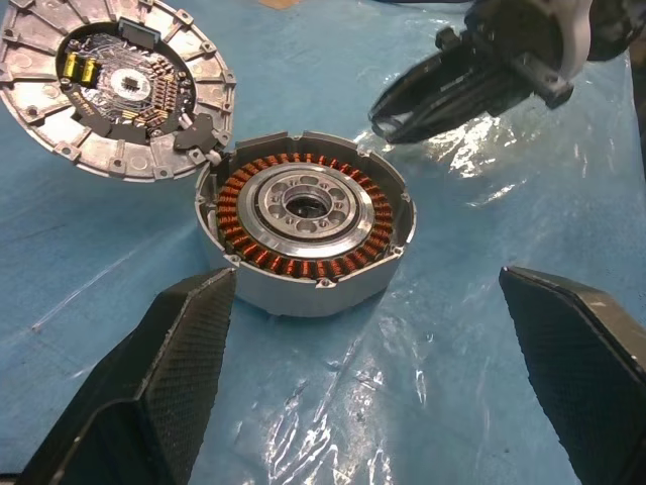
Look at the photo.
[request] Is the shallow round silver motor housing near (x=310, y=214) small enough across to fit a 20 centimeters opening? (yes/no)
[reply] Yes
[request] distance from camera to the shallow round silver motor housing near (x=310, y=214), in cm?
[reply] About 17.3 centimeters
